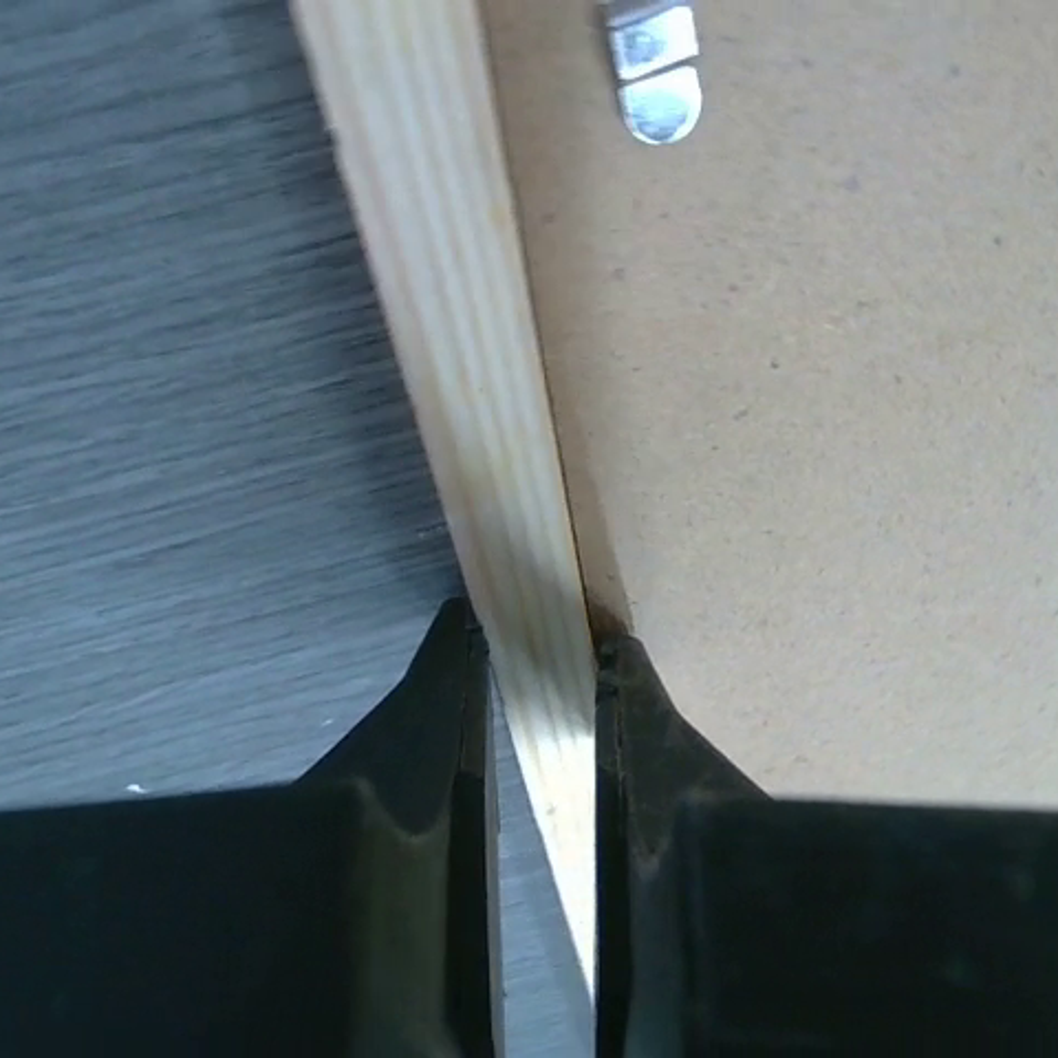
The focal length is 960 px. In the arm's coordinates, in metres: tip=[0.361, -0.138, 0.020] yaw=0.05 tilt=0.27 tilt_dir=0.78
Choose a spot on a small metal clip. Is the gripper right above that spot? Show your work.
Small metal clip: pixel (673, 87)
Going straight down, the gripper lands at: (558, 648)
Offset right in the image ≈ 0.014 m
Offset up in the image ≈ 0.080 m
Image right, in the arm's axes = (cos(yaw), sin(yaw)) = (cos(0.05), sin(0.05)) = (0.999, 0.050)
Image up, in the arm's axes = (-sin(yaw), cos(yaw)) = (-0.050, 0.999)
Move = offset right * image right + offset up * image up = 0.014 * (0.999, 0.050) + 0.080 * (-0.050, 0.999) = (0.010, 0.081) m
Target = tip + move = (0.361, -0.138) + (0.010, 0.081) = (0.371, -0.057) m
Distance to move = sqrt(0.010^2 + 0.081^2) = 0.082 m
Lined up (within 0.02 m)? 0.082 >= 0.02, so no
